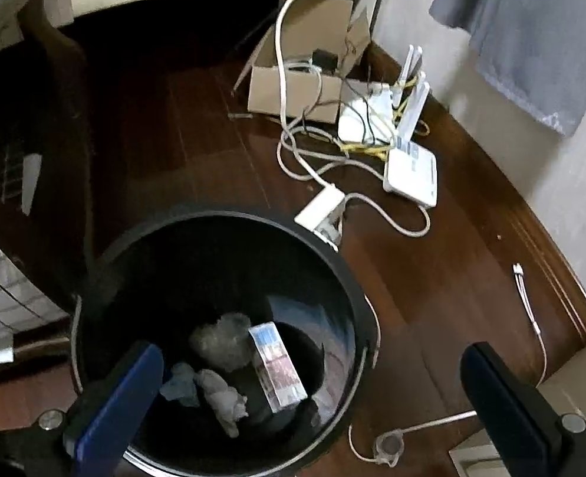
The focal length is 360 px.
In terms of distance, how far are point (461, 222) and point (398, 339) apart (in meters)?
0.28

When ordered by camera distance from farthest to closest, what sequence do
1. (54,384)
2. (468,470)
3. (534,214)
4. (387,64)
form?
1. (387,64)
2. (534,214)
3. (54,384)
4. (468,470)

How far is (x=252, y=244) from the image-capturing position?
0.36 meters

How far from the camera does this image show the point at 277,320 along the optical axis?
18.30 inches

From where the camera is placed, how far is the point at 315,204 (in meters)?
0.56

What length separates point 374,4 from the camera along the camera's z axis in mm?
795

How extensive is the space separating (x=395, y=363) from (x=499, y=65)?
0.44 m

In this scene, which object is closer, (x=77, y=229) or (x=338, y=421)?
(x=338, y=421)

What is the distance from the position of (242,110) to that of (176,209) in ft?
1.77

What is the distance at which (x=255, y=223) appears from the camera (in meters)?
0.32

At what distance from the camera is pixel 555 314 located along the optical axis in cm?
54.5

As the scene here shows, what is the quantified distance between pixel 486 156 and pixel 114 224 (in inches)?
28.86

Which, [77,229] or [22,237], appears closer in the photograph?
[22,237]

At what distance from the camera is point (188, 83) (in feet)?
2.74

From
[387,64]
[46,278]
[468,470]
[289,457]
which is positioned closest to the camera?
[289,457]

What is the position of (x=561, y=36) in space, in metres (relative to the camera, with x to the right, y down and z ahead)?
(0.302, -0.231, 0.279)

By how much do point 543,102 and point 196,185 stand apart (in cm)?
57.6

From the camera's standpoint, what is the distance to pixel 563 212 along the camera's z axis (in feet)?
1.70

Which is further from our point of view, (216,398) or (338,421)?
(216,398)

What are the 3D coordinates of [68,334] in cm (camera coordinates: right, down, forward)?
(-28.7, 12.1, 38.7)

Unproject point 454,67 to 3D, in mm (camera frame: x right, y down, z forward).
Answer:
(347, -372, 669)

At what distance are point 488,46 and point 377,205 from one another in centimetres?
34.8

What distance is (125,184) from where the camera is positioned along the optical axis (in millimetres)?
637
